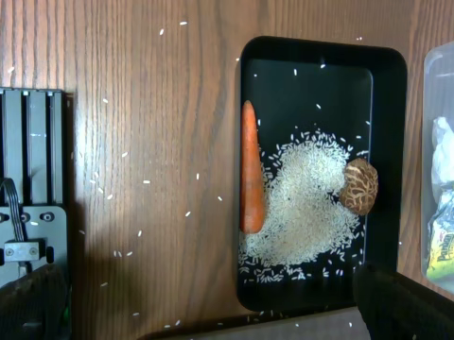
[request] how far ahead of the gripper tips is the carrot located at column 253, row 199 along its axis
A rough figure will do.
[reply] 19 centimeters.
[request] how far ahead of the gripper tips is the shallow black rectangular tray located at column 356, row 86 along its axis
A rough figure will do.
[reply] 29 centimeters.
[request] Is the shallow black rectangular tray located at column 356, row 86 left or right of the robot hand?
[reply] Right.
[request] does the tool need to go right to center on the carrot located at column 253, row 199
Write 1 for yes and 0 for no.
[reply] 1
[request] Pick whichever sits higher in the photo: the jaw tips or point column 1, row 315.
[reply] The jaw tips.
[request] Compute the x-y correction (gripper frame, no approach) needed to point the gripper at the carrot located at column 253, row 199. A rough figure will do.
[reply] Right 4 centimeters, down 9 centimeters.
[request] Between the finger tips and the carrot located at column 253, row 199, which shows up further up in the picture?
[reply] The carrot located at column 253, row 199.
